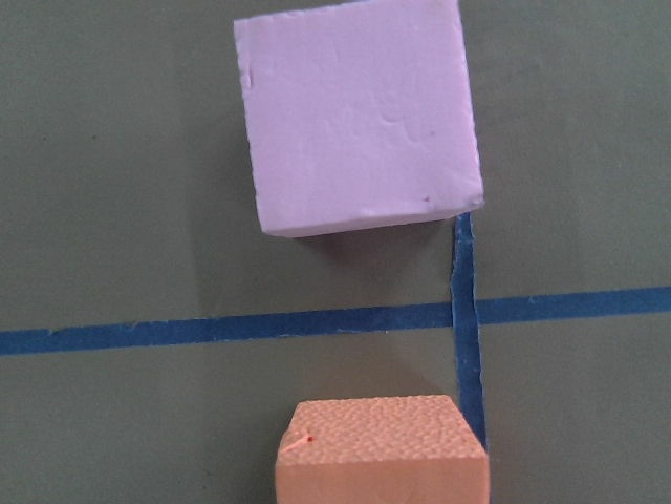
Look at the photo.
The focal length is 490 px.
**Of the pink block at (356, 117) and the spot at pixel (22, 255), which one is farther from the camera?**
spot at pixel (22, 255)

**Of the spot at pixel (456, 184) and the spot at pixel (186, 214), which one is farther from the camera?**
spot at pixel (186, 214)

**Of the spot at pixel (343, 433) and the spot at pixel (654, 25), which one is farther from the camera?**
spot at pixel (654, 25)

**Of the spot at pixel (647, 313) and the spot at pixel (263, 170), which one is farther from the camera?**
spot at pixel (647, 313)

**Tell me the distance between the pink block at (356, 117) and the spot at pixel (186, 214). In mm, please. Leave out the unit.**
92

**Not the pixel distance, the real one: how far is the spot at pixel (654, 25) from the spot at pixel (22, 255) (mm)? Leave out the unit.**
267

**Roughly how far is the spot at pixel (647, 313) from the spot at pixel (263, 170) in the actual scene (mm)? Leave out the unit.**
157

